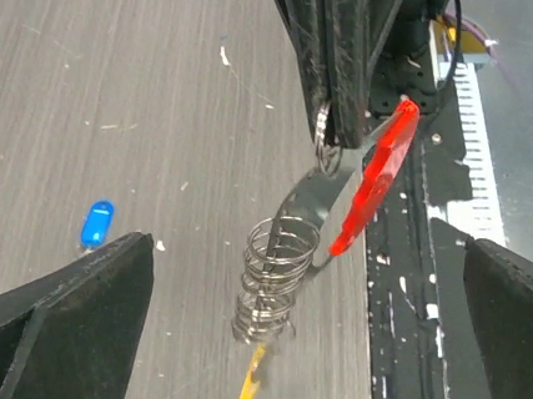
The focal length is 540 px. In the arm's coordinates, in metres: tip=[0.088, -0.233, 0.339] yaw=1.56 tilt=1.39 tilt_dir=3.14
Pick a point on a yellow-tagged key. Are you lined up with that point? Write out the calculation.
Yellow-tagged key: pixel (251, 384)
Where the gripper would land, going straight down: (308, 258)
Offset right in the image ≈ -0.058 m
Offset up in the image ≈ 0.012 m, after correcting for the viewing angle (in raw pixels, the point is below the landing spot)
Image right, in the arm's axes = (cos(yaw), sin(yaw)) = (cos(1.56), sin(1.56)) = (0.011, 1.000)
Image up, in the arm's axes = (-sin(yaw), cos(yaw)) = (-1.000, 0.011)
Move = offset right * image right + offset up * image up = -0.058 * (0.011, 1.000) + 0.012 * (-1.000, 0.011) = (-0.013, -0.058) m
Goal = tip + move = (0.088, -0.233) + (-0.013, -0.058) = (0.075, -0.291) m
Length of the move = sqrt((-0.013)^2 + (-0.058)^2) = 0.059 m
Lined up (within 0.02 m)? 0.059 >= 0.02, so no
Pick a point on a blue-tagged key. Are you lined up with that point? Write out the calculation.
Blue-tagged key: pixel (100, 213)
Where the gripper would land, going straight down: (308, 258)
Offset right in the image ≈ -0.212 m
Offset up in the image ≈ 0.167 m
Image right, in the arm's axes = (cos(yaw), sin(yaw)) = (cos(1.56), sin(1.56)) = (0.011, 1.000)
Image up, in the arm's axes = (-sin(yaw), cos(yaw)) = (-1.000, 0.011)
Move = offset right * image right + offset up * image up = -0.212 * (0.011, 1.000) + 0.167 * (-1.000, 0.011) = (-0.169, -0.210) m
Goal = tip + move = (0.088, -0.233) + (-0.169, -0.210) = (-0.081, -0.443) m
Length of the move = sqrt((-0.169)^2 + (-0.210)^2) = 0.270 m
Lined up (within 0.02 m)? 0.270 >= 0.02, so no
